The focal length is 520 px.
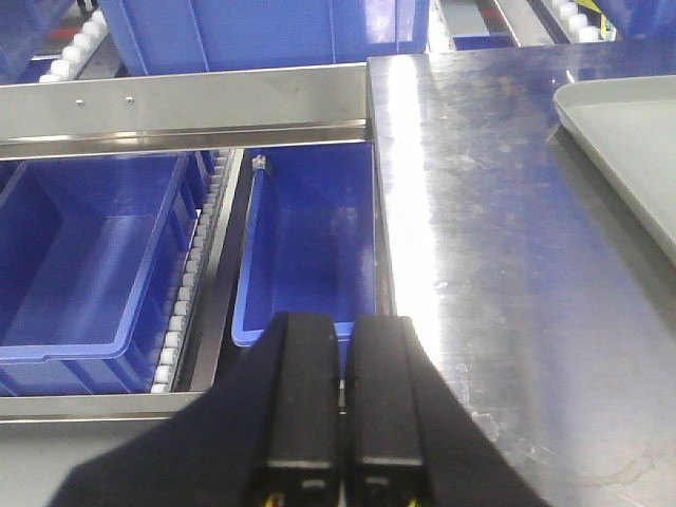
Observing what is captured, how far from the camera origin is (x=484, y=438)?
7.9cm

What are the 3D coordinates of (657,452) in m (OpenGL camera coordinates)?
(0.119, -0.080, -0.190)

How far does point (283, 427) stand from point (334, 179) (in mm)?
1039

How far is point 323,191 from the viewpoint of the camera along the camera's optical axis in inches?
44.47

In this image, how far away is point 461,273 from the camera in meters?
0.270

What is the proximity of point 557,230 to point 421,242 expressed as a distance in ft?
0.244

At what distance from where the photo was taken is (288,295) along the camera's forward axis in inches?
38.26

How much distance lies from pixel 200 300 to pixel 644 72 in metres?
0.821

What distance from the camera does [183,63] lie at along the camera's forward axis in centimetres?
54.3

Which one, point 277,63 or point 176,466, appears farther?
point 277,63

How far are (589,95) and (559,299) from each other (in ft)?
0.685

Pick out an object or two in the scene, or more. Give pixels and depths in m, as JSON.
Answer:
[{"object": "wide blue bin", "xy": [85, 264], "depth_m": 1.055}, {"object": "white roller track", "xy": [185, 300], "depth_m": 1.000}, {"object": "steel tabletop", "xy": [496, 264], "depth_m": 0.273}, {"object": "shelf", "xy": [95, 407], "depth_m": 0.865}, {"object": "narrow blue bin", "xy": [306, 244], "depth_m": 1.081}]

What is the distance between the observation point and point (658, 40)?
0.492 meters

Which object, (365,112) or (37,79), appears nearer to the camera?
(365,112)

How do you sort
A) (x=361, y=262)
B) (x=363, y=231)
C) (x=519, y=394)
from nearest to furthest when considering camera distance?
(x=519, y=394) → (x=361, y=262) → (x=363, y=231)

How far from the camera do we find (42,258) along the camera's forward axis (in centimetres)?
105.7

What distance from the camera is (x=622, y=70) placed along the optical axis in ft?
1.476

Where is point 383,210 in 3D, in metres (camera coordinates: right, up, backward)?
(0.035, 0.012, -0.319)
